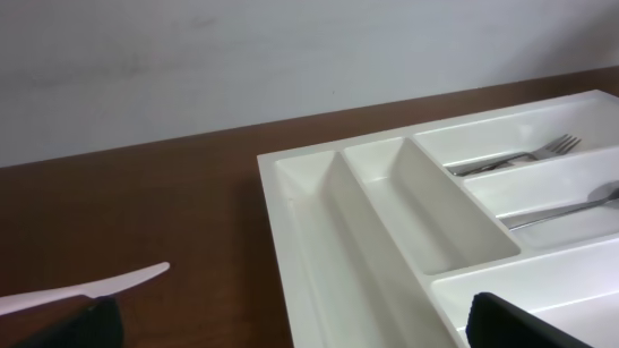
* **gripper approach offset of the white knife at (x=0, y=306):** 181 millimeters
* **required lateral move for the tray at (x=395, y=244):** right
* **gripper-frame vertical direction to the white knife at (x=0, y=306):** down
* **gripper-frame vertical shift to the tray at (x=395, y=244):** down: 90 millimeters
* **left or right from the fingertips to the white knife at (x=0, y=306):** left
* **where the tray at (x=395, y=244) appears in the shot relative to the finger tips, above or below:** above
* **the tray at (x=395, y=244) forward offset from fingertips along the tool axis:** 159 millimeters
